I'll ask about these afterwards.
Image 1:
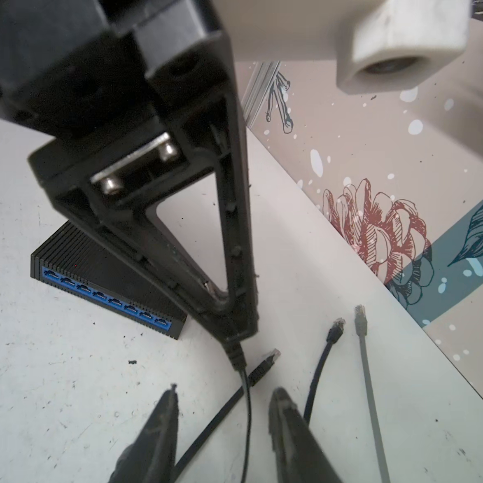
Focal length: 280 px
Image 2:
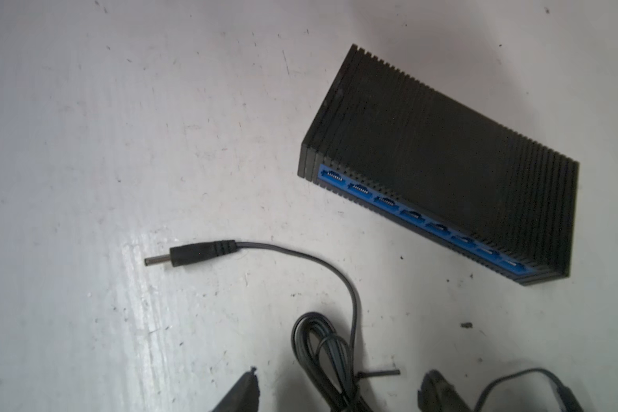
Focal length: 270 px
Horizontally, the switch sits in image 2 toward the right.
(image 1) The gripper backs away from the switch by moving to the right.
